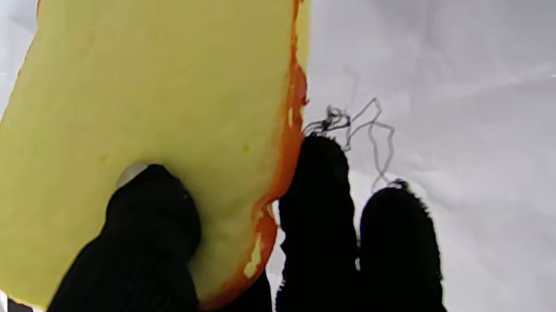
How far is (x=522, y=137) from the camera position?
23.42 inches

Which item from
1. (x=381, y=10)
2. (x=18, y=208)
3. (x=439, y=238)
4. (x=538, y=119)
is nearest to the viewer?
(x=18, y=208)

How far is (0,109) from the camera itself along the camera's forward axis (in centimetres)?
95.5

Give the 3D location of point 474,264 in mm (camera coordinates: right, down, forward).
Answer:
(266, 151, 616)

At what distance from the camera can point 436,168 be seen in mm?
649

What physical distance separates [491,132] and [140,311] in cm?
63.2

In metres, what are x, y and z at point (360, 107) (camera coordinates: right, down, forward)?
(0.128, -0.074, 0.731)

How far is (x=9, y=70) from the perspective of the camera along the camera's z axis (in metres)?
0.915

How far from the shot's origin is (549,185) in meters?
0.577

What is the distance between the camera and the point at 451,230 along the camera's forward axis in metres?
0.632

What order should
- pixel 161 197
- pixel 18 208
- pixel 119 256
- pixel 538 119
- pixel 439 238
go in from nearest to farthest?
pixel 119 256, pixel 161 197, pixel 18 208, pixel 538 119, pixel 439 238

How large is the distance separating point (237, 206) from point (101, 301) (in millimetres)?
41

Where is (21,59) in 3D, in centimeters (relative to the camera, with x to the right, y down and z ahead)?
(-53.6, -20.1, 90.0)

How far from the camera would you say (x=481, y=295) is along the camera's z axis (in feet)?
2.003

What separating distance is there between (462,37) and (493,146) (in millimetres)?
157

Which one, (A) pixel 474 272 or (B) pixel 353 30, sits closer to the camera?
(A) pixel 474 272

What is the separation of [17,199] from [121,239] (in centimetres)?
6.9

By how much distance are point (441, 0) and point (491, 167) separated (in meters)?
0.246

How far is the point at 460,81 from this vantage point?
0.646 m

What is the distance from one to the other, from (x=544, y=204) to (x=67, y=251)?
1.994 ft

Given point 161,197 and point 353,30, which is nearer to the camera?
point 161,197

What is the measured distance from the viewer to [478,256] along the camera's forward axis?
61.3 cm

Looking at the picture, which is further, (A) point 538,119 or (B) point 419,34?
(B) point 419,34
